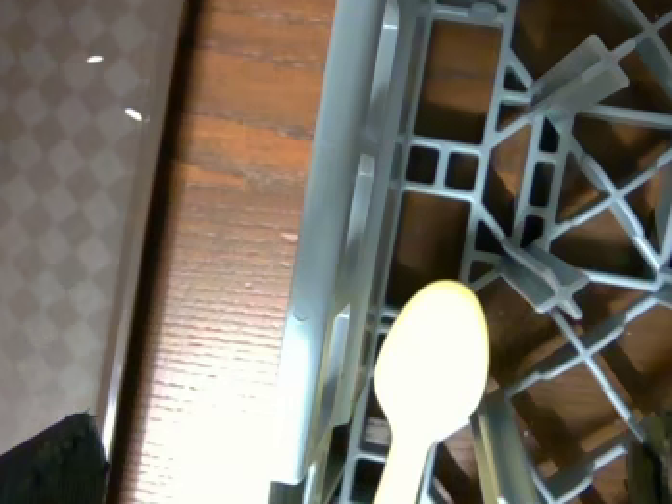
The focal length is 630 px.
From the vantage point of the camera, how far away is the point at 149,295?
0.251m

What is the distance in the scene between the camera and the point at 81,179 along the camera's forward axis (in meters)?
0.248

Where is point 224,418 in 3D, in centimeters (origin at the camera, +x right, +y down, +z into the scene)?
(-4.4, 6.6, 25.1)

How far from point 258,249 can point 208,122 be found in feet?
0.172

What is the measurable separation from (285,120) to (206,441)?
0.131 metres

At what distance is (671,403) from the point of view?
222mm

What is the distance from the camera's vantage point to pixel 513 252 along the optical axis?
196 millimetres

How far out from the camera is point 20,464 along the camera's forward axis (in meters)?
0.074

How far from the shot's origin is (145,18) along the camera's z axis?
0.780 ft

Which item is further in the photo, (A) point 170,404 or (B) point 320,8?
(A) point 170,404

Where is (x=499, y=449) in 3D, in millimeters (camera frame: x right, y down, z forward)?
(45, 54, 170)

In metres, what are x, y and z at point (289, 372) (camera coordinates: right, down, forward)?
(-0.010, 0.027, 0.139)

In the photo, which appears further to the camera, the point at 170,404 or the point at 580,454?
the point at 170,404

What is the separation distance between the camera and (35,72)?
0.810ft

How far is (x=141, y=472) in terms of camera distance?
25.9 cm

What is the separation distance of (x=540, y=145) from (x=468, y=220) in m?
0.035

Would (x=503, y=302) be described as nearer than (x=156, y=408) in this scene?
Yes

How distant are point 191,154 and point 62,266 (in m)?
0.069

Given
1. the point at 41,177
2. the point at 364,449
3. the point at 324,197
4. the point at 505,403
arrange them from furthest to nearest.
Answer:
1. the point at 41,177
2. the point at 364,449
3. the point at 505,403
4. the point at 324,197

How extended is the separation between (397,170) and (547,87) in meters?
0.054

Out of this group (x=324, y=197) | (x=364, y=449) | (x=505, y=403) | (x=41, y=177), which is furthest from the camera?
(x=41, y=177)

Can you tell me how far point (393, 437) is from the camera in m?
0.202

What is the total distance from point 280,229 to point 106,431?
0.352ft
